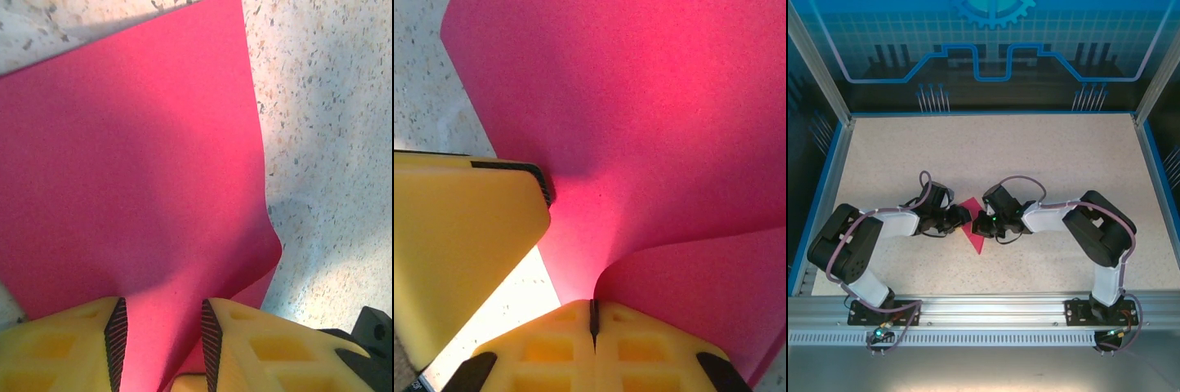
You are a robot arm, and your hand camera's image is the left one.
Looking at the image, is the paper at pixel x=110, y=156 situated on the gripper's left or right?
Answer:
Should be left.
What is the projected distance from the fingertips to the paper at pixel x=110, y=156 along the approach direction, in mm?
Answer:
7 millimeters.
